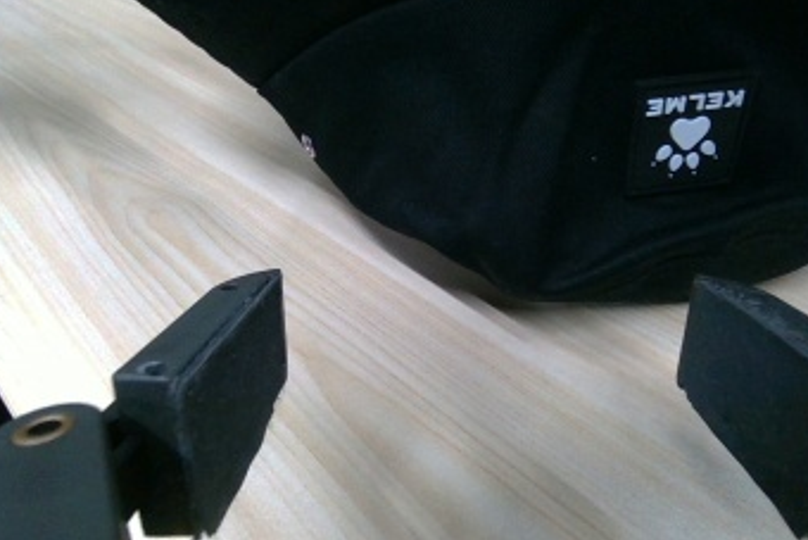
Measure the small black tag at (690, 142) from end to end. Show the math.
Real size ≈ 2.9 cm
Edges: (690, 77), (690, 186)
Size in the image = 186 - 77 = 109 px
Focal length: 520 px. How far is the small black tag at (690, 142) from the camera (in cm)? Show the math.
Distance from the camera = focal length · real size / size in the image = 520 · 2.9 / 109 = 13.8 cm
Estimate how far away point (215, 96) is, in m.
0.276
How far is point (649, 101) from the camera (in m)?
0.125
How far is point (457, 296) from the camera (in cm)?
16.7
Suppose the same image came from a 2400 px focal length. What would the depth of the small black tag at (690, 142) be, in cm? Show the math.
Distance from the camera = focal length · real size / size in the image = 2400 · 2.9 / 109 = 63.9 cm
